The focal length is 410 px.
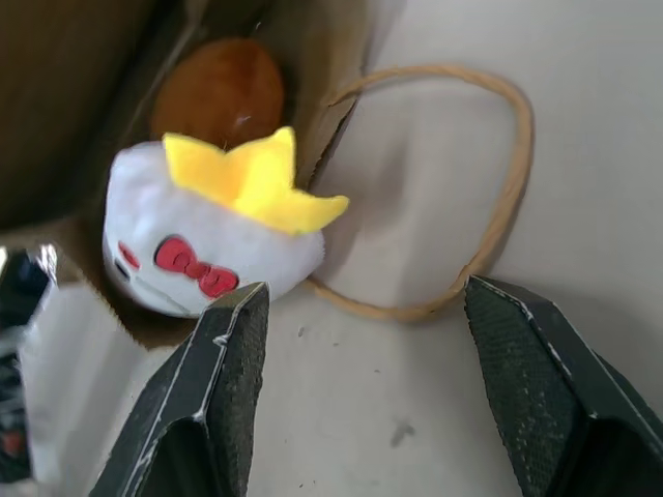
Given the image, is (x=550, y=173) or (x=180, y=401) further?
(x=550, y=173)

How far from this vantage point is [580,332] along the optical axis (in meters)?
0.08

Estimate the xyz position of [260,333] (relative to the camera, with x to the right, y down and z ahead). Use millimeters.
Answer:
(-16, 21, 100)

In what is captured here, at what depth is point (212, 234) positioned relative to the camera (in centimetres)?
12.3

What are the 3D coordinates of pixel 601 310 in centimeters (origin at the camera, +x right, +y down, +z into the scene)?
(5.6, 1.2, 8.2)

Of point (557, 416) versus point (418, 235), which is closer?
point (557, 416)

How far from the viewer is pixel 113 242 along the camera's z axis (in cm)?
12.8

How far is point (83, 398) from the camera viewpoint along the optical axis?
0.28 meters

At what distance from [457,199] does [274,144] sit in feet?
0.18

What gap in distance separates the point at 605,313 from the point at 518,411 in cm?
2.8

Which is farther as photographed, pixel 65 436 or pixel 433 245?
pixel 65 436

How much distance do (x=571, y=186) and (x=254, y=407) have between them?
0.09 m

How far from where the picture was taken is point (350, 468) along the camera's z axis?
0.11 metres

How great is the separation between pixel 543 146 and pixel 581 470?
0.252 ft

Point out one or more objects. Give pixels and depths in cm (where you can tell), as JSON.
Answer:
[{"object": "orange-brown plush toy", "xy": [219, 94]}, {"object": "loose handle", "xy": [495, 232], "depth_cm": 10.5}]

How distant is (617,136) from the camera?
0.09m

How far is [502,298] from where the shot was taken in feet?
0.27

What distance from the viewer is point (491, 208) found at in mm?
108
